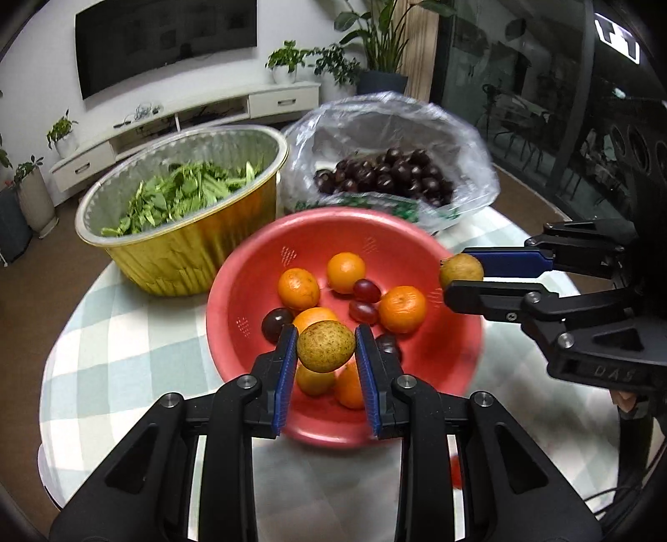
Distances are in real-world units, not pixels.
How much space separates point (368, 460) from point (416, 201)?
0.23 m

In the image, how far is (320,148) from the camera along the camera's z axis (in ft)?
1.00

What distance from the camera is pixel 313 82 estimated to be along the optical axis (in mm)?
1577

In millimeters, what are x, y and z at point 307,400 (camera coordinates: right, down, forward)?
(-13, 91, 160)

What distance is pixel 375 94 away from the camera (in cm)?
26.1

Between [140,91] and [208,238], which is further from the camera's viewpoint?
[140,91]

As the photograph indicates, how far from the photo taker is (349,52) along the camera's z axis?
157.6cm

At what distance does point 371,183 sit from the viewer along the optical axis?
12.64 inches

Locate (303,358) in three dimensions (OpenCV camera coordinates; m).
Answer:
(-0.010, 0.040, 0.109)

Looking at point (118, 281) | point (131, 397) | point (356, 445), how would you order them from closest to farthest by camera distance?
point (356, 445), point (131, 397), point (118, 281)

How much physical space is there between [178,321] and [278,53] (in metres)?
1.84

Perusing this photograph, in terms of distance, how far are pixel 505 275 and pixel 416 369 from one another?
9.7cm

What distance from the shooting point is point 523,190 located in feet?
4.90

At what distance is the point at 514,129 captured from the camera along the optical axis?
160.9 centimetres

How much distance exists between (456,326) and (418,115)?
241mm

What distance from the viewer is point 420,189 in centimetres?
30.4

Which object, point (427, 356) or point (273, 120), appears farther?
point (273, 120)
